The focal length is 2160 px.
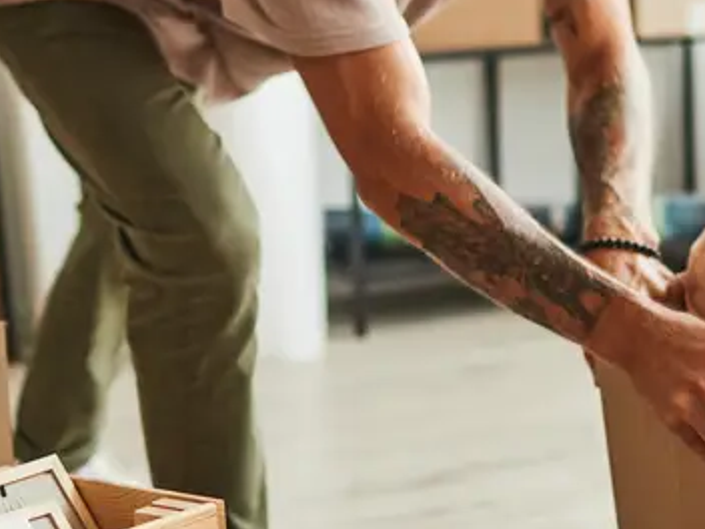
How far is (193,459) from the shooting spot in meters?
2.24

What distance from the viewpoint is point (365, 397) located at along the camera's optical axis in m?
3.71

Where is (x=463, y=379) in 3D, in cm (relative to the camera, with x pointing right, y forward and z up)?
(19, 378, -20)

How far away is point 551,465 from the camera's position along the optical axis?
3226mm

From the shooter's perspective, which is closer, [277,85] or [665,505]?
[665,505]

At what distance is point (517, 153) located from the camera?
4.79 m

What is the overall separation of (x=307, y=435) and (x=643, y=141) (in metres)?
1.30

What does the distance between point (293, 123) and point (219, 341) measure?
1806mm

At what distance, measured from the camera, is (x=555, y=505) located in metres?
3.02

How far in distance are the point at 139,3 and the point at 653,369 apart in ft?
2.58

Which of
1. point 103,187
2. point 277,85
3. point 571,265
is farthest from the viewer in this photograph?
point 277,85

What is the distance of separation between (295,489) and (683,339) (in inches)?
61.7

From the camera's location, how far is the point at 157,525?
1.52 metres

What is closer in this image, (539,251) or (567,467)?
(539,251)

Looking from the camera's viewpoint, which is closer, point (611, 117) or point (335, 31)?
point (335, 31)

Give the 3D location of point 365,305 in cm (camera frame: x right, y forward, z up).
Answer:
(3, 430, -8)

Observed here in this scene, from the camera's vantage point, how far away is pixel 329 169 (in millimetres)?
4646

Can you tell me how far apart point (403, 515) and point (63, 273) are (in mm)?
713

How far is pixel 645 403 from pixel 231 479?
597mm

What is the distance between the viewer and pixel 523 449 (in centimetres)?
332

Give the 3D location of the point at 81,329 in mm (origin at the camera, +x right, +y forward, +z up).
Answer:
(-307, 2506, -74)

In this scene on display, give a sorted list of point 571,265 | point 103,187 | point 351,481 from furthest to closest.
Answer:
point 351,481 → point 103,187 → point 571,265

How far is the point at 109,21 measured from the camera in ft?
7.33
